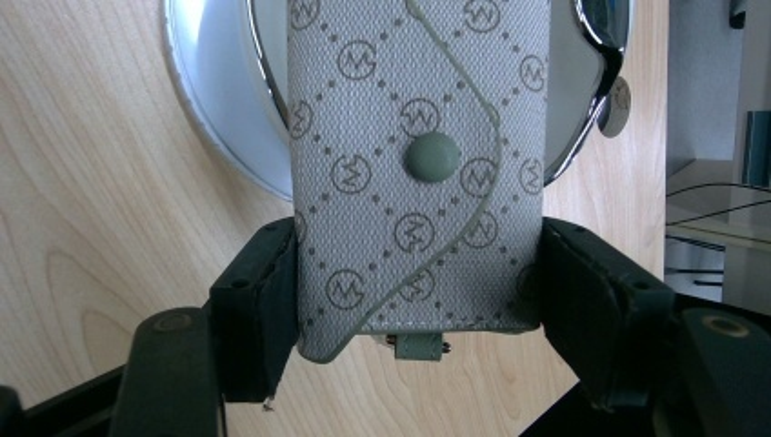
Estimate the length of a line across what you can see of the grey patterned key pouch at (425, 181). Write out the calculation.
Real size ≈ 5.2 cm
Opposite edges: (293, 181), (540, 181)
Size in the image = 540 - 293 = 247 px
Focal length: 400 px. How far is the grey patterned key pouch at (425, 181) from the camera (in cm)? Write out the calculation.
Distance from the camera = focal length · real size / size in the image = 400 · 5.2 / 247 = 8.4 cm
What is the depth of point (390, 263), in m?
0.083
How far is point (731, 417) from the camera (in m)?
0.046
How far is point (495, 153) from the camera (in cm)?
8.1
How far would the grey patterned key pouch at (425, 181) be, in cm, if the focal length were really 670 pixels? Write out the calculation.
Distance from the camera = focal length · real size / size in the image = 670 · 5.2 / 247 = 14.1 cm
